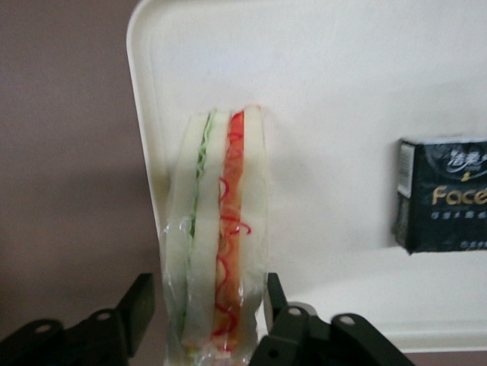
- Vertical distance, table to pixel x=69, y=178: 0 mm
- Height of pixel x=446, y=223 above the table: 26 mm
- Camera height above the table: 206 mm
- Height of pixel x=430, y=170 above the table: 26 mm
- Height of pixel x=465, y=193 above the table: 27 mm
